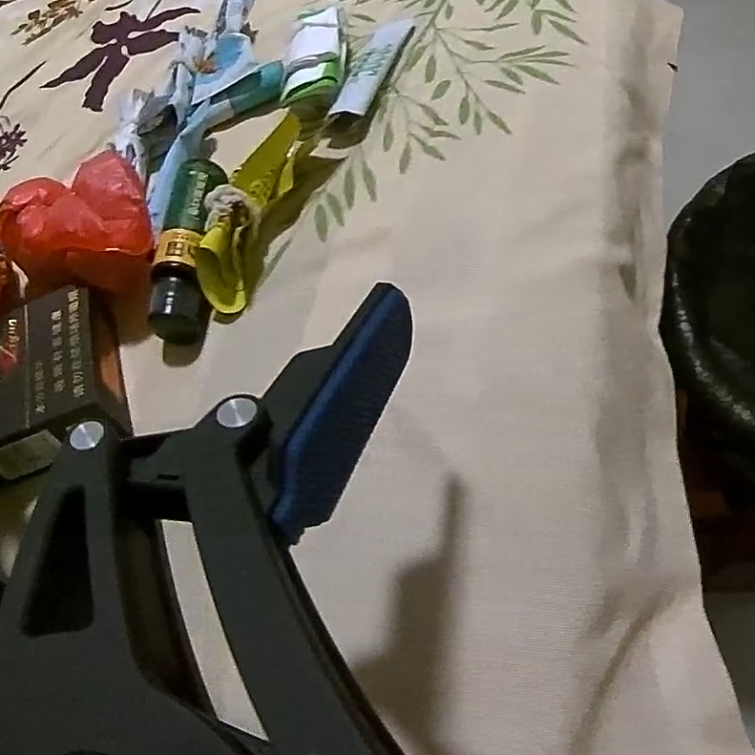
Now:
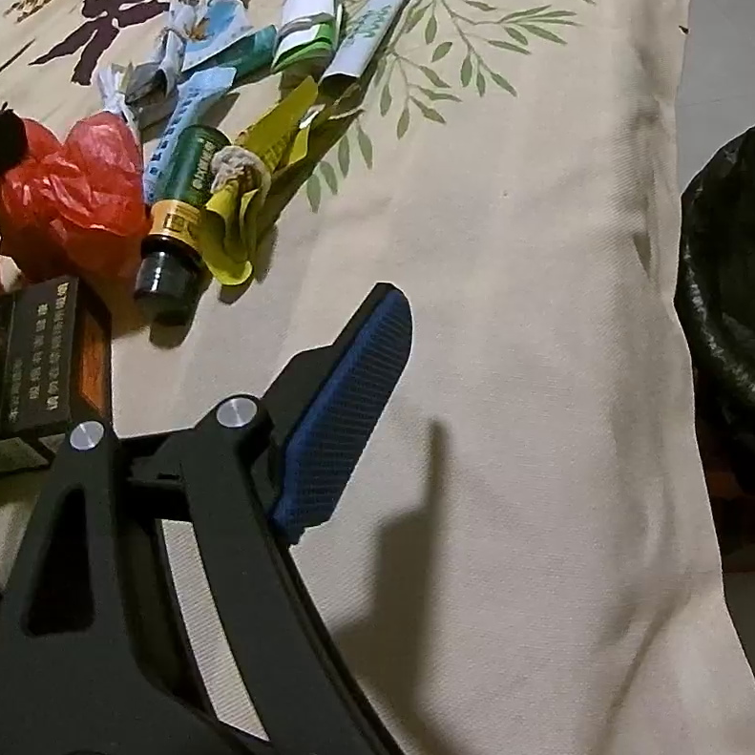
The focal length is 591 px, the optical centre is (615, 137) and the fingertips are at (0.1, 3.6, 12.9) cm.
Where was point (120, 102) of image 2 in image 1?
[133, 133]
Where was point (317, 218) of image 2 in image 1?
[325, 247]
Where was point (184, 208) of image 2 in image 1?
[190, 236]
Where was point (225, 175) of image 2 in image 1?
[217, 213]
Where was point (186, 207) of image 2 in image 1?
[192, 235]
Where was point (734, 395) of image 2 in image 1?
[719, 416]
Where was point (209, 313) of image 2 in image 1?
[221, 333]
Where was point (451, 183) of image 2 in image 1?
[449, 216]
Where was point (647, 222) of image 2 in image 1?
[633, 253]
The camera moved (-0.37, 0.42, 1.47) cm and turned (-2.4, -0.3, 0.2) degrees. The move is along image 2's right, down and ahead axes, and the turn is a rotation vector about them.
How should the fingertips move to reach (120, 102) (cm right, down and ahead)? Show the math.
Same point in image 1: (133, 133)
Lens distortion: too large to triangulate
Depth ≈ 19.1 cm
Right of the camera ≈ -21.7 cm
Down from the camera ≈ -1.5 cm
From the fingertips = (right, down, depth) - fingertips = (-21.7, -1.5, 19.1) - (0.1, 3.6, 12.9) = (-21.8, -5.1, 6.2) cm
Is that point where the fingertips would close? no
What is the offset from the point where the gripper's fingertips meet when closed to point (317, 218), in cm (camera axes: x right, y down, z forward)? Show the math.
Same point in image 1: (325, 247)
Lens distortion: too large to triangulate
Depth ≈ 17.2 cm
Right of the camera ≈ -9.6 cm
Down from the camera ≈ 2.6 cm
From the fingertips = (right, down, depth) - fingertips = (-9.6, 2.6, 17.2) - (0.1, 3.6, 12.9) = (-9.7, -1.0, 4.3) cm
Is that point where the fingertips would close? no
